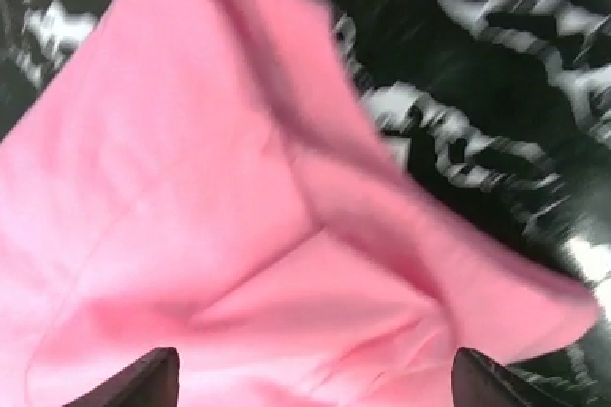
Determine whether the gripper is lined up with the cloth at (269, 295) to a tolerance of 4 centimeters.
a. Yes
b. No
b
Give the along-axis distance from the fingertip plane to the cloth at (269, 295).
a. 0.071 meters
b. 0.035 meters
a
